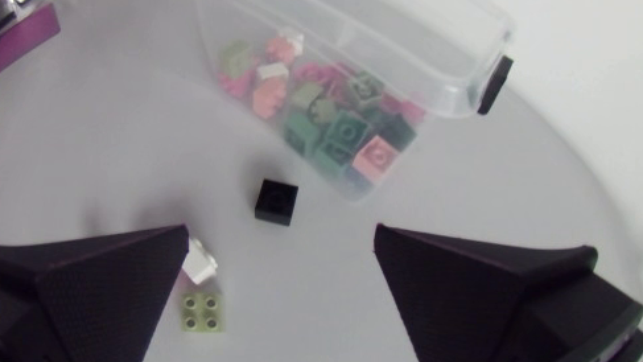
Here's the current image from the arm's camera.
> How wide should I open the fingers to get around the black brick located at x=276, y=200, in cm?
Around 3.2 cm across.
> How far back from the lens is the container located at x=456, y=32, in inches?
About 9.5 in from the camera.
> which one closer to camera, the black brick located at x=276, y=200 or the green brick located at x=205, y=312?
That's the green brick.
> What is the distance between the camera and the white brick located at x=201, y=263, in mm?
It's 209 mm away.
